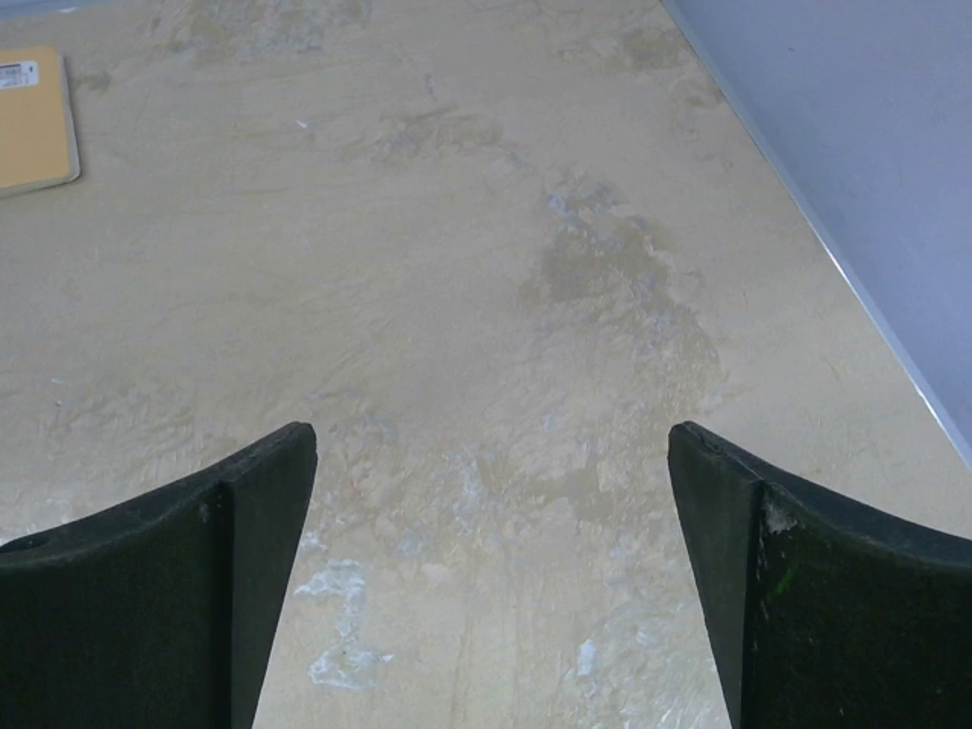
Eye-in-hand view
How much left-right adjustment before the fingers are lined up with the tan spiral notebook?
Maybe 268mm left.
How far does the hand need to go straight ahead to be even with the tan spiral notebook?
That'd be 241mm.
